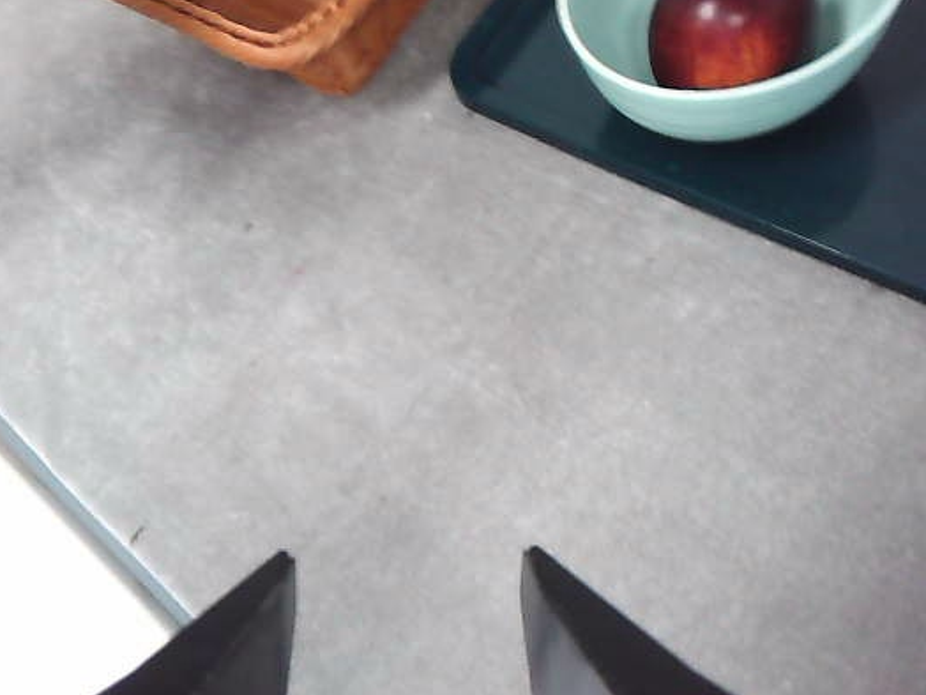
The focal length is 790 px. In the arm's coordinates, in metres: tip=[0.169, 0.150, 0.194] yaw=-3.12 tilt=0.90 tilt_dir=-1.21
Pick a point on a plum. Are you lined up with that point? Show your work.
Plum: at (728, 22)
Spot straight below the gripper: (601, 690)
Offset right in the picture ≈ 0.077 m
Offset up in the picture ≈ 0.211 m
Picture right, in the arm's axes = (cos(yaw), sin(yaw)) = (cos(-3.12), sin(-3.12)) = (-1.000, -0.022)
Picture up, in the arm's axes = (-sin(yaw), cos(yaw)) = (0.022, -1.000)
Move = offset right * picture right + offset up * picture up = 0.077 * (-1.000, -0.022) + 0.211 * (0.022, -1.000) = (-0.072, -0.213) m
Goal = tip + move = (0.169, 0.150) + (-0.072, -0.213) = (0.097, -0.063) m
Distance to move = sqrt((-0.072)^2 + (-0.213)^2) = 0.225 m
Lined up (within 0.02 m)? 0.225 >= 0.02, so no
